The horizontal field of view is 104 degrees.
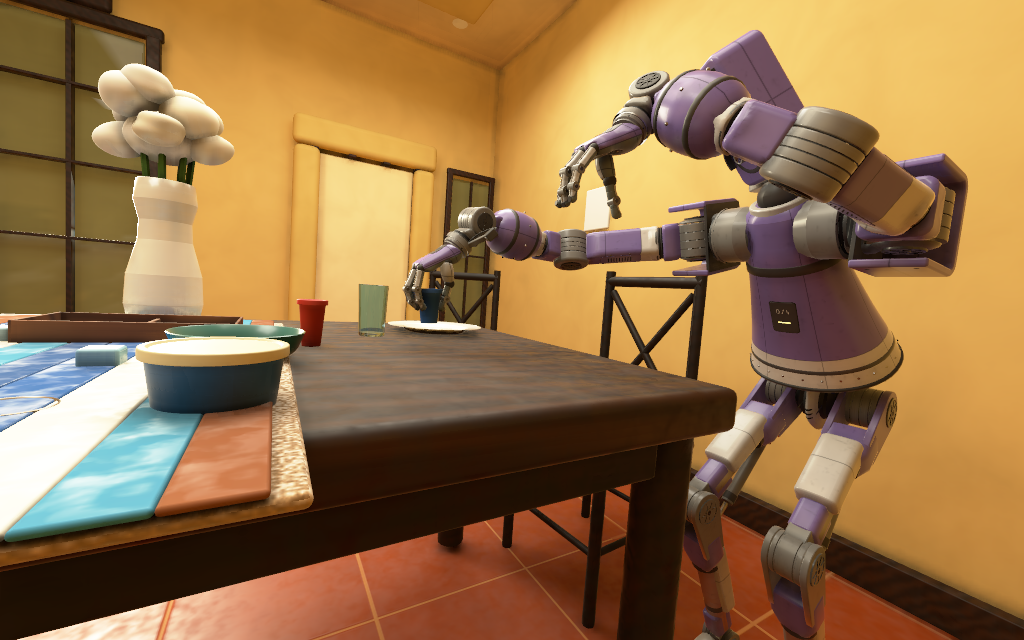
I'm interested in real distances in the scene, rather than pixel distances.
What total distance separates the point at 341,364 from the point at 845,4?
2.120 m

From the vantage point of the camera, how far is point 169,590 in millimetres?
315

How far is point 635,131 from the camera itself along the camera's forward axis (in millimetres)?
639

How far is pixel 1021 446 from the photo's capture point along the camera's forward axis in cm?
110.8

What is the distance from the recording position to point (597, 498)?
108.6 cm

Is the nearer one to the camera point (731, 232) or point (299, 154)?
point (731, 232)

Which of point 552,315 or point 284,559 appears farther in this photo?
point 552,315

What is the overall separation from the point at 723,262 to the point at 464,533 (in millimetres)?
1279

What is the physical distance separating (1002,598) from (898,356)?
0.946 meters

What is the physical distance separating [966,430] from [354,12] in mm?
4227

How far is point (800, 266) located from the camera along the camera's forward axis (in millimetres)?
791

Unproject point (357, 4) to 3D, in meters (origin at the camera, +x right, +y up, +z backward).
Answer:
(-1.169, 2.388, -3.046)

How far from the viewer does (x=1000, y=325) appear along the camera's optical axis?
3.761ft

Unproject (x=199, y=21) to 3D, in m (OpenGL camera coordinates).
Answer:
(-2.089, 1.995, -2.690)

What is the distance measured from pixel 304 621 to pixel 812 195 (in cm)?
144.0

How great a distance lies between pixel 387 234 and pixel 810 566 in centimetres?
331.9

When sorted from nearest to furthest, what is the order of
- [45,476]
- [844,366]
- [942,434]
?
[45,476] < [844,366] < [942,434]

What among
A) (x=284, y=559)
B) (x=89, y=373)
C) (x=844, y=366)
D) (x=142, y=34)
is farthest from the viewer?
(x=142, y=34)

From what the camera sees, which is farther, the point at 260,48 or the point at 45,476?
the point at 260,48

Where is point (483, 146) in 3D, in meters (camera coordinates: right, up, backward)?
(-0.269, 1.638, -3.800)

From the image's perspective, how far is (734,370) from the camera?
1802 millimetres

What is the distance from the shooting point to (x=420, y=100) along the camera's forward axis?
3467 mm

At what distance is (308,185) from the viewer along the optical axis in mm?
2986
